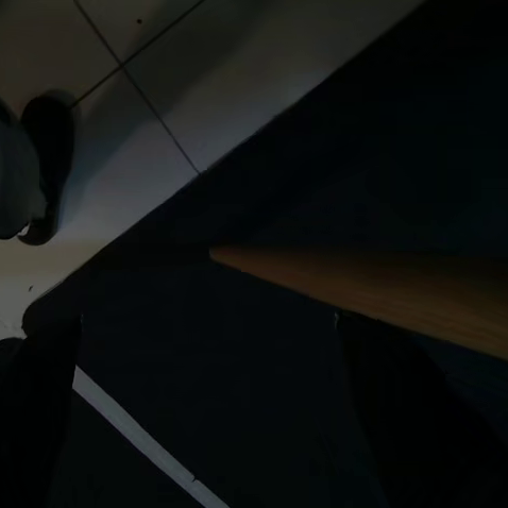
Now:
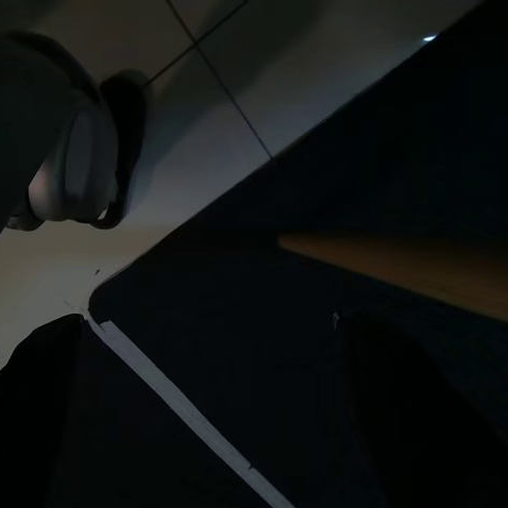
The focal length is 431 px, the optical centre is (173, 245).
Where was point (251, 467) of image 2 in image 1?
[195, 479]
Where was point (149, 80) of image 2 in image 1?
[76, 100]
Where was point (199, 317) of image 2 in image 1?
[135, 331]
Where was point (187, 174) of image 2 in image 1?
[118, 191]
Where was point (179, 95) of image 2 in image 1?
[107, 113]
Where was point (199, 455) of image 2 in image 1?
[142, 470]
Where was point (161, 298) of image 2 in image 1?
[96, 313]
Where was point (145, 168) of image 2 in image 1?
[75, 185]
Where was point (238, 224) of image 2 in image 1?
[170, 238]
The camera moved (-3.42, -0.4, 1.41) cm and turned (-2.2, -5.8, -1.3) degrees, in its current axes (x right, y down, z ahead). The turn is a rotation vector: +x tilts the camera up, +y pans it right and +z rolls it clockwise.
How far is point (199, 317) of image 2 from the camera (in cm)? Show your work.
Same point in image 1: (135, 331)
Lens distortion: small
Without the rotation = (135, 331) rotated by (2.2, 5.8, 1.3) degrees = (177, 313)
Parallax in x = 177 - 199 = -22 px
Pixels from centre = 177 - 173 = 4 px
Depth = (focal length · move right - pixels from centre · move ahead) / parallax = (431 · (-3.42) - 4 · 1.41) / (-22) = (-1474.02 - 5.64) / (-22) = -1479.66 / (-22) = 67.3 cm
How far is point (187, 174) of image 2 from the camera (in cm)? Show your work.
Same point in image 1: (118, 191)
Lens distortion: small
Without the rotation = (118, 191) rotated by (2.2, 5.8, 1.3) degrees = (163, 174)
Parallax in x = 163 - 187 = -24 px
Pixels from centre = 163 - 173 = -10 px
Depth = (focal length · move right - pixels from centre · move ahead) / parallax = (431 · (-3.42) - (-10) · 1.41) / (-24) = (-1474.02 - (-14.1)) / (-24) = -1459.92 / (-24) = 60.8 cm
